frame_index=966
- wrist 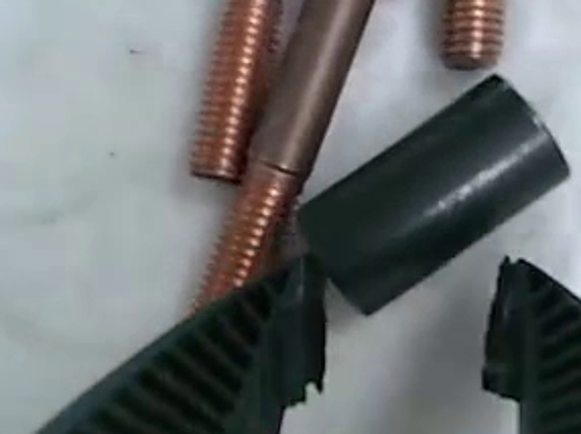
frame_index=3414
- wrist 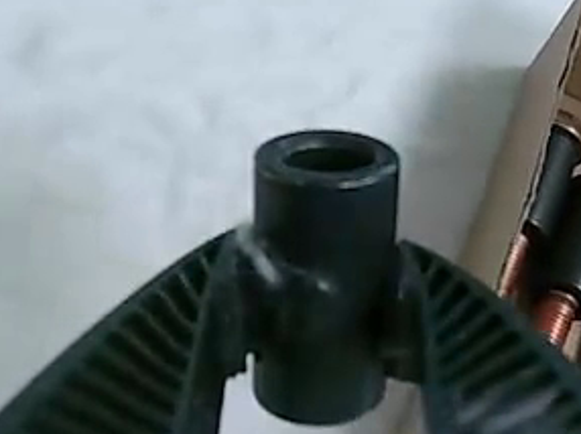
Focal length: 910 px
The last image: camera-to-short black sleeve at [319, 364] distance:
12.8 cm
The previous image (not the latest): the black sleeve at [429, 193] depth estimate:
13.7 cm
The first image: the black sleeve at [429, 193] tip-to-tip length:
4.0 cm
